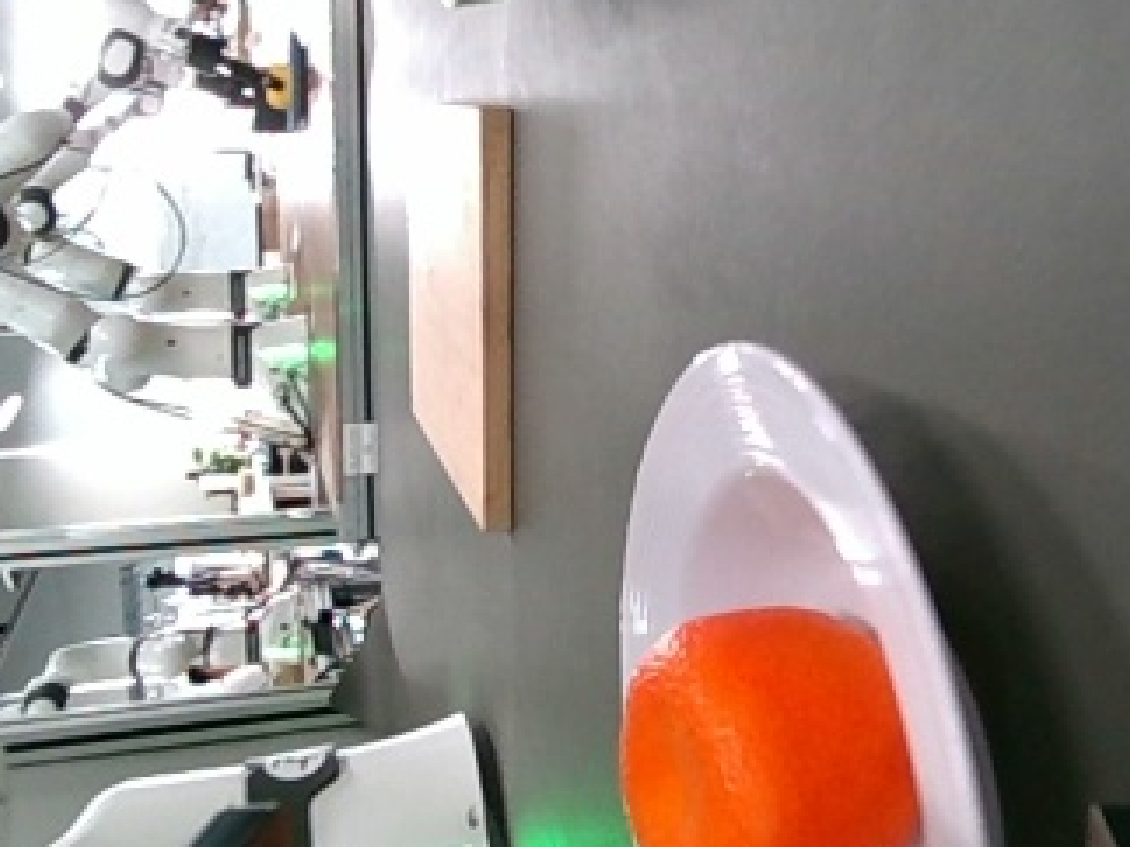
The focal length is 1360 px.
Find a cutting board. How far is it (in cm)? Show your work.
Position in the image: (456, 141)
Edge pixels: (460, 106), (460, 491)
Size in pixels = 491 - 106 = 385 px
Physical size: about 23.6 cm
Depth = focal length * physical size / size in pixels = 1360 * 23.6 / 385 = 83.4 cm
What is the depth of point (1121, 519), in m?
0.240
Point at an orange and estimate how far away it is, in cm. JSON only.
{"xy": [760, 750], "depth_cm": 27.6}
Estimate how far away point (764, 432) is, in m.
0.317
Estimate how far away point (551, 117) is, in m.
0.637
